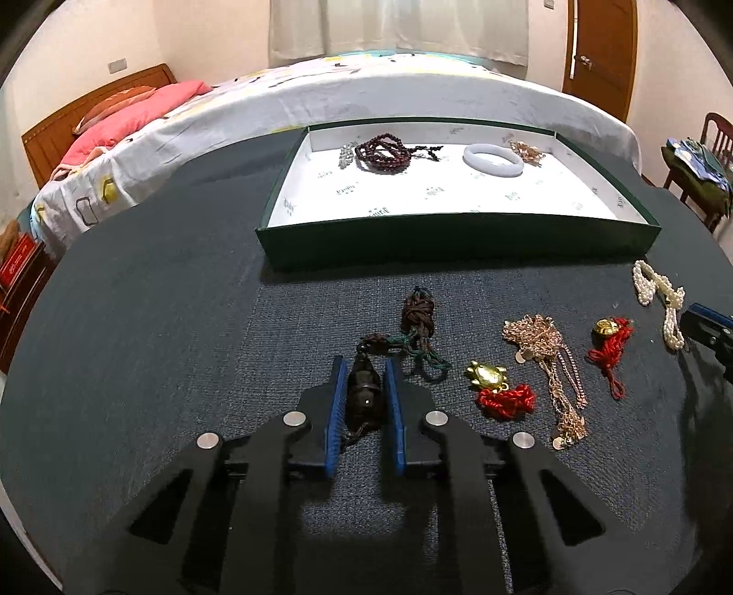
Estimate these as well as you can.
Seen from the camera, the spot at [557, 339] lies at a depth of 12.4cm.
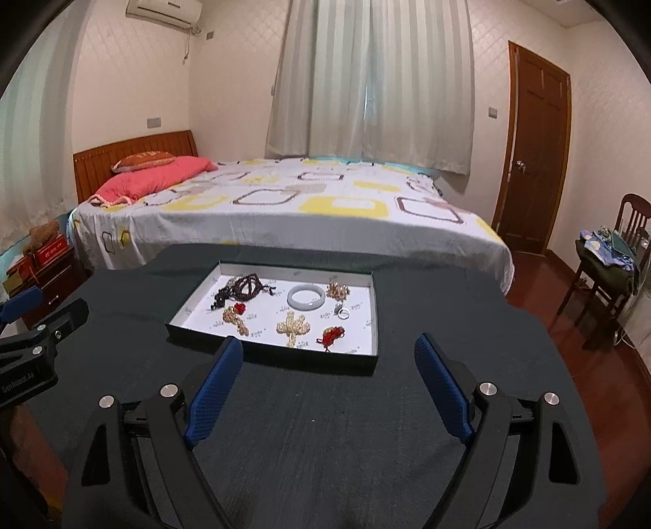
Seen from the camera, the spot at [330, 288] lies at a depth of 46.6cm.
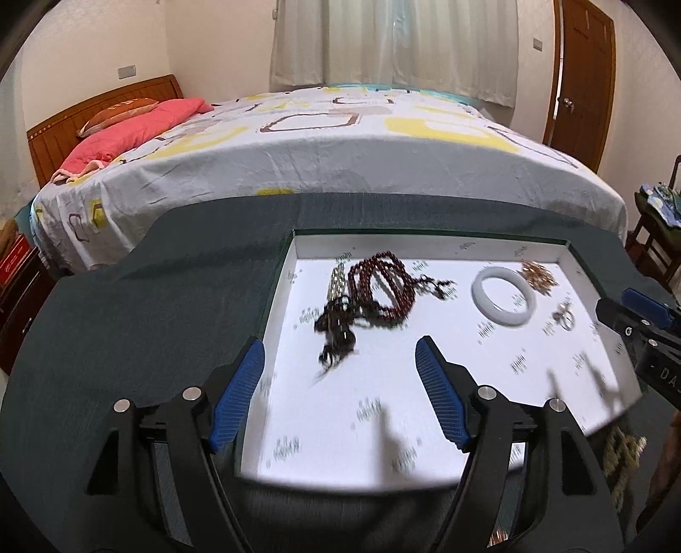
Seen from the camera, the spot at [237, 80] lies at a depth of 137.6cm.
